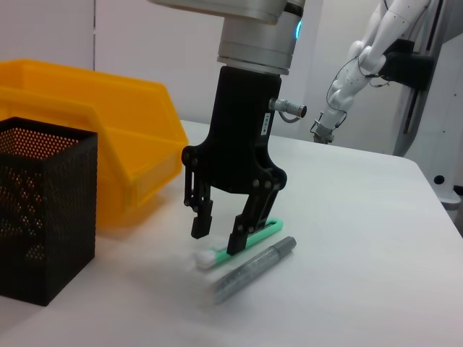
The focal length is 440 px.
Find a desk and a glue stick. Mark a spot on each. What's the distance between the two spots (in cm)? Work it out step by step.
Desk: pixel (362, 217), depth ~ 50.7 cm
Glue stick: pixel (255, 270), depth ~ 36.3 cm
Gap in the image plane ~ 13.5 cm
Depth gap = 50.7 - 36.3 = 14.4 cm
Distance = sqrt(gap in the image plane**2 + depth gap**2) = sqrt(13.5**2 + 14.4**2) = 19.7 cm
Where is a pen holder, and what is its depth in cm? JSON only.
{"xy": [43, 210], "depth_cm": 28.2}
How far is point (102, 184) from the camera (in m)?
0.382
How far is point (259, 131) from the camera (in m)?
0.306
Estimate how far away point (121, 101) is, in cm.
49.7
